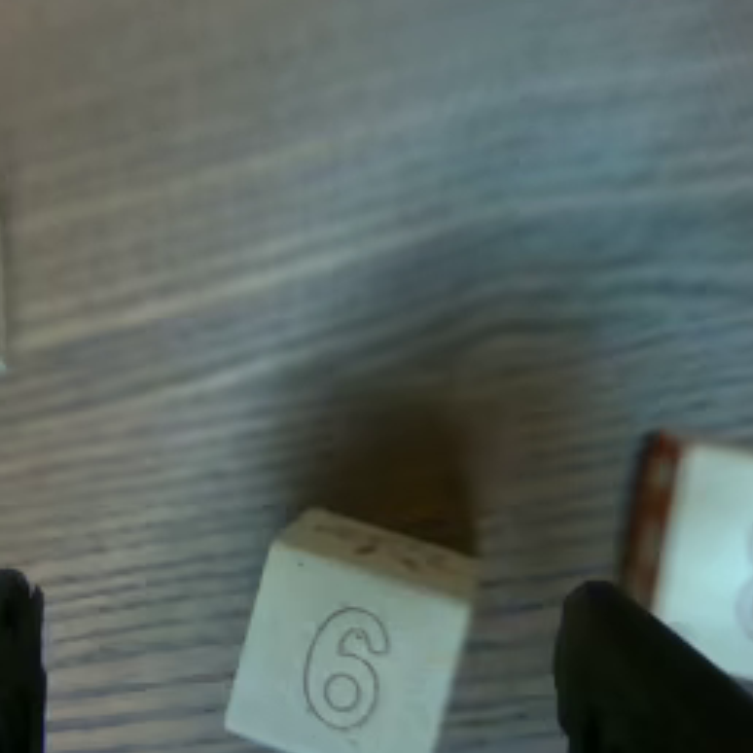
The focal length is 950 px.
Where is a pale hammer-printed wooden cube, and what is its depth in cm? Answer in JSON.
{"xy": [369, 593], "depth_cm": 13.8}
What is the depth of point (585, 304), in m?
0.16
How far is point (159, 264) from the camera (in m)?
0.18
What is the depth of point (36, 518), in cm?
18.0
